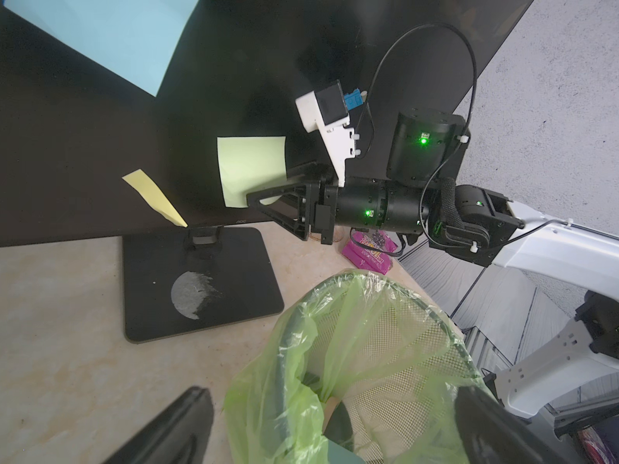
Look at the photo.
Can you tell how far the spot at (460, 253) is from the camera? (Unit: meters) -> 0.261 meters
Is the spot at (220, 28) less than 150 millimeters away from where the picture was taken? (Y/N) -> N
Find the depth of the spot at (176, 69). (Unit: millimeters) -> 219 millimeters
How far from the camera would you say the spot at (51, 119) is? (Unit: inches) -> 8.3 inches
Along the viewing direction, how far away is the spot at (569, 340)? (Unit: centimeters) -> 35.2 centimeters
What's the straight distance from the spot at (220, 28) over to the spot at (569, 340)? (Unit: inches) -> 21.8 inches
